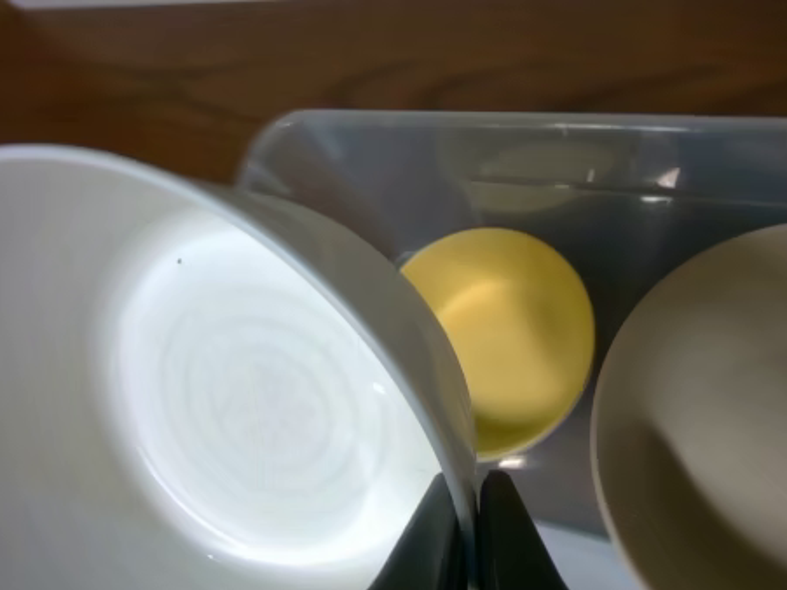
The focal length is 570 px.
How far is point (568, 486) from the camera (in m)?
0.301
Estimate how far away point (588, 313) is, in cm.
26.3
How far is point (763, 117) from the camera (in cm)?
33.5
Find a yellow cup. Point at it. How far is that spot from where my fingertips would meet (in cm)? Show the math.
Where the fingertips would meet: at (464, 519), depth ≈ 9.5 cm
Yellow cup: at (499, 287), depth ≈ 30.4 cm
Ahead = object depth - fingertip depth = 30.4 - 9.5 = 20.9 cm
Right of the fingertips ≈ 1.8 cm
Down from the fingertips ≈ -4.8 cm
Straight-line distance = √(ahead² + right² + down²) = √(20.9² + 1.8² + (-4.8)²) = 21.5 cm
